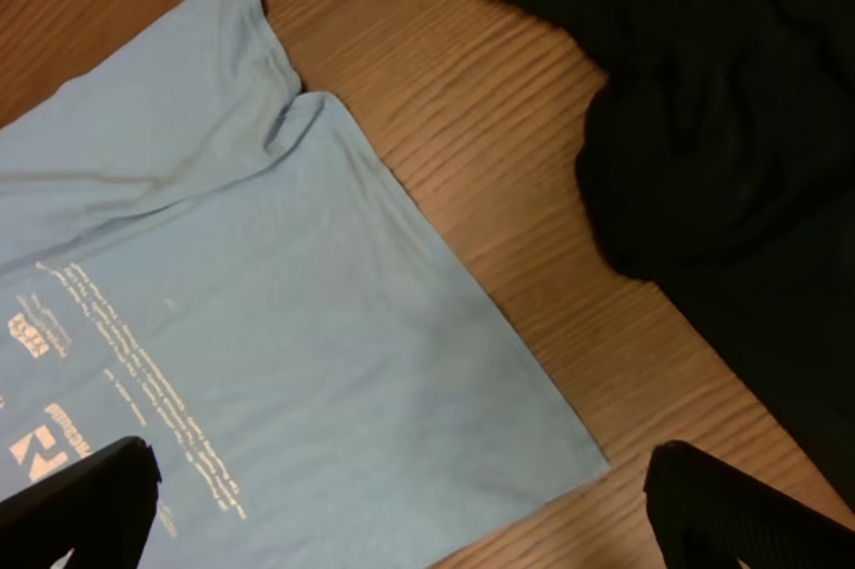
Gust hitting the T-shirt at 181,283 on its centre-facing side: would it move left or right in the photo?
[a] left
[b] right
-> a
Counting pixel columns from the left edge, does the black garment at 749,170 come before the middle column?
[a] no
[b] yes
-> a
